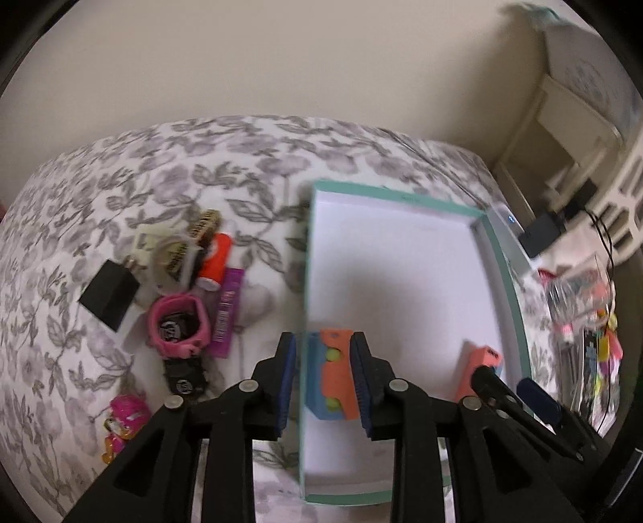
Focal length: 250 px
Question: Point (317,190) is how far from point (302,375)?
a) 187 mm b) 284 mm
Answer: a

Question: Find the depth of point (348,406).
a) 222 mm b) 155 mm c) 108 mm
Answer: b

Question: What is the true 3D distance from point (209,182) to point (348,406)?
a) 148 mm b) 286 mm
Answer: b

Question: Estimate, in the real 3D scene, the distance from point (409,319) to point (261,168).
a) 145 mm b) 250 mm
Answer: b

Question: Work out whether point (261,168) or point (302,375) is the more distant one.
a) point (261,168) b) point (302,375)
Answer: a

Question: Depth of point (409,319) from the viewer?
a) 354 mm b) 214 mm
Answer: b

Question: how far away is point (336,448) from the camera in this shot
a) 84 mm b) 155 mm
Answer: b

